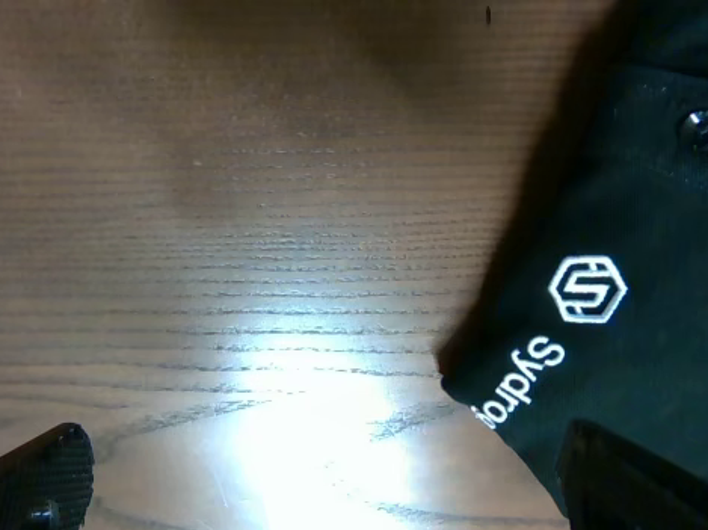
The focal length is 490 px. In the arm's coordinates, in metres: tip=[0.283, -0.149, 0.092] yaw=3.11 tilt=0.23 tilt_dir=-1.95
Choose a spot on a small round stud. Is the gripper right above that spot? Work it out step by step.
Small round stud: at (701, 127)
Going straight down, the gripper lands at: (291, 297)
Error right in the image ~ 0.114 m
Error up in the image ~ 0.064 m
Image right, in the arm's axes = (cos(yaw), sin(yaw)) = (cos(3.11), sin(3.11)) = (-1.000, 0.032)
Image up, in the arm's axes = (-sin(yaw), cos(yaw)) = (-0.032, -1.000)
Move = error right * image right + error up * image up = 0.114 * (-1.000, 0.032) + 0.064 * (-0.032, -1.000) = (-0.116, -0.060) m
New position = tip + move = (0.283, -0.149) + (-0.116, -0.060) = (0.167, -0.209) m
Length of the move = sqrt((-0.116)**2 + (-0.060)**2) = 0.131 m
Lined up (within 0.02 m)? 0.131 >= 0.02, so no
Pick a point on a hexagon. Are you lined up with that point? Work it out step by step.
Hexagon: at (586, 290)
Going straight down, the gripper lands at: (291, 297)
Error right in the image ~ 0.093 m
Error up in the image ~ 0.013 m
Image right, in the arm's axes = (cos(yaw), sin(yaw)) = (cos(3.11), sin(3.11)) = (-1.000, 0.032)
Image up, in the arm's axes = (-sin(yaw), cos(yaw)) = (-0.032, -1.000)
Move = error right * image right + error up * image up = 0.093 * (-1.000, 0.032) + 0.013 * (-0.032, -1.000) = (-0.093, -0.010) m
New position = tip + move = (0.283, -0.149) + (-0.093, -0.010) = (0.190, -0.159) m
Length of the move = sqrt((-0.093)**2 + (-0.010)**2) = 0.094 m
Lined up (within 0.02 m)? 0.094 >= 0.02, so no
